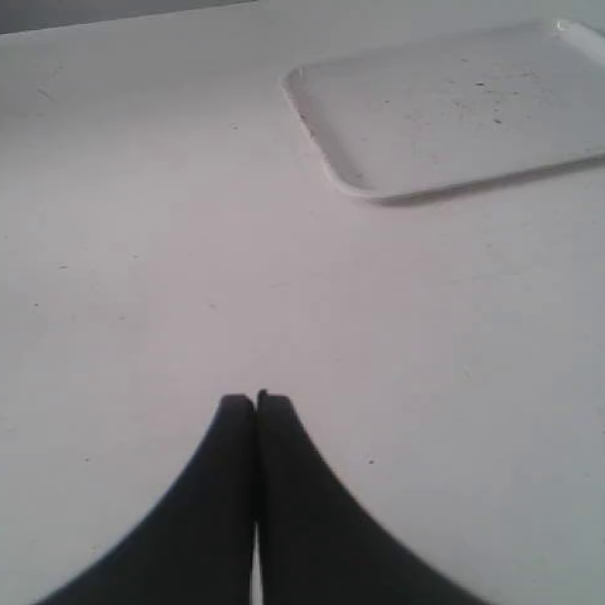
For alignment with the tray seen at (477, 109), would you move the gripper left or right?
right
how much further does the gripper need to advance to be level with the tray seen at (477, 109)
366 mm
